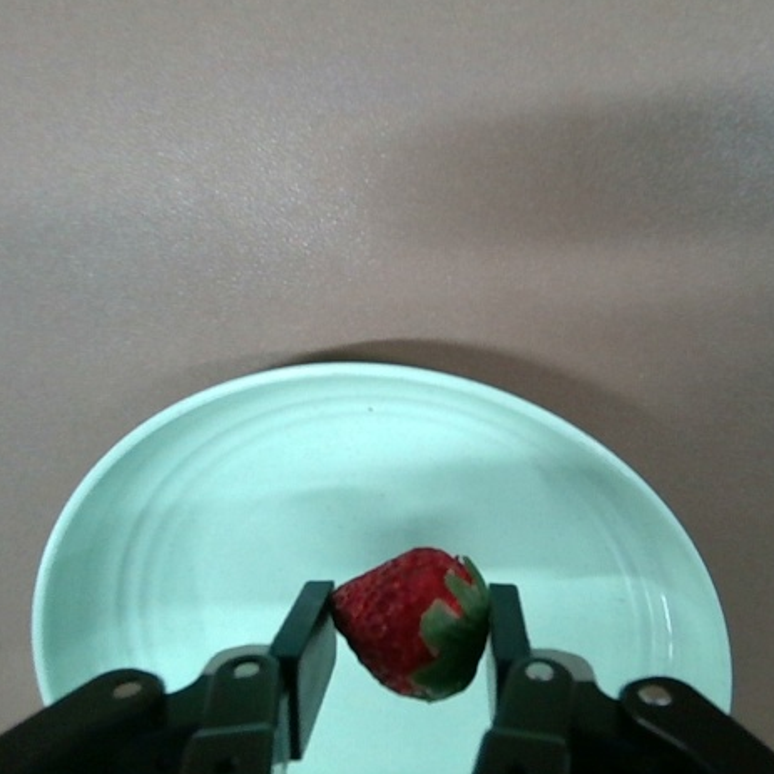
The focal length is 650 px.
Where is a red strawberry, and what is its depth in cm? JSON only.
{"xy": [405, 634], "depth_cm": 13.2}
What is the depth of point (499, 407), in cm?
15.8
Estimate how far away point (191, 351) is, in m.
0.18
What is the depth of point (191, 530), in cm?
19.6
